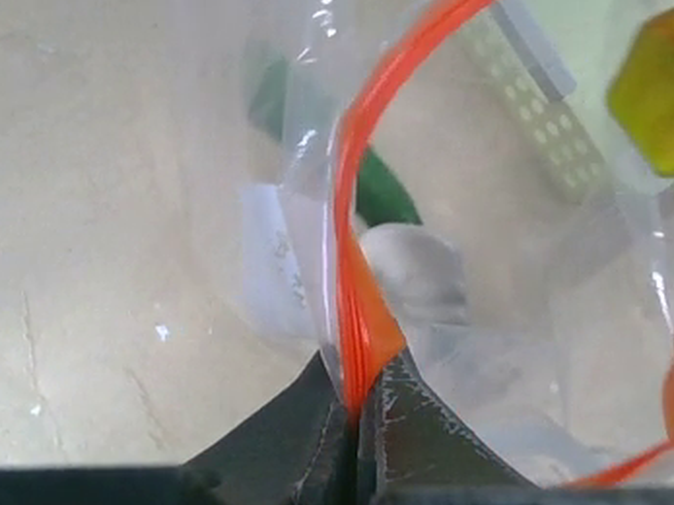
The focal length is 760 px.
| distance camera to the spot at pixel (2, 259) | 36.5 centimetres. |
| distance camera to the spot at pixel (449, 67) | 42.6 centimetres. |
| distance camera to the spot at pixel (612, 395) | 42.2 centimetres. |
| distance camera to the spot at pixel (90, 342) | 36.9 centimetres. |
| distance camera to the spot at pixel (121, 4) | 39.1 centimetres. |
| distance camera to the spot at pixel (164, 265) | 38.0 centimetres. |
